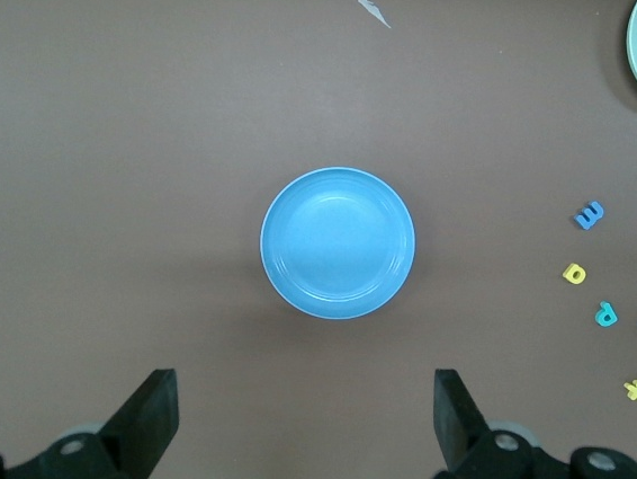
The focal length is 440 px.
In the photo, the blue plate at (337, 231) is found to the right of the gripper.
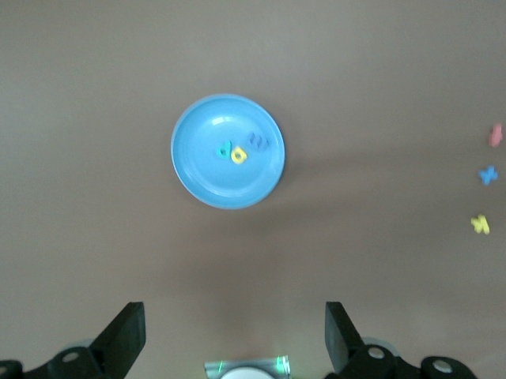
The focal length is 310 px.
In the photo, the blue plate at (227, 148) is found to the left of the gripper.
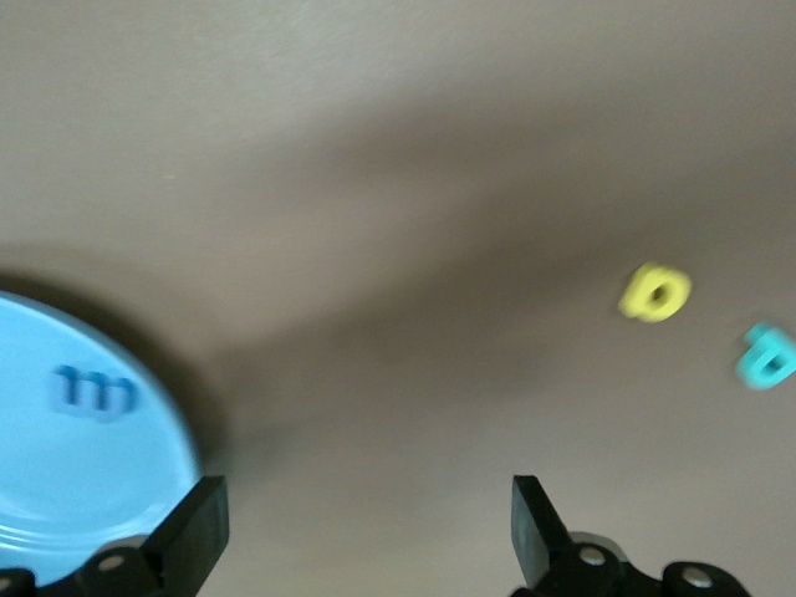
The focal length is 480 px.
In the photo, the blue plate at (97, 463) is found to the left of the gripper.
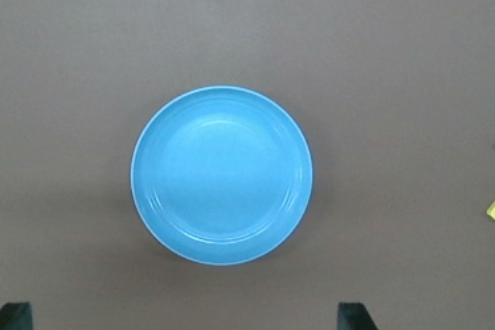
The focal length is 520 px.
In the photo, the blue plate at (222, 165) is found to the right of the gripper.
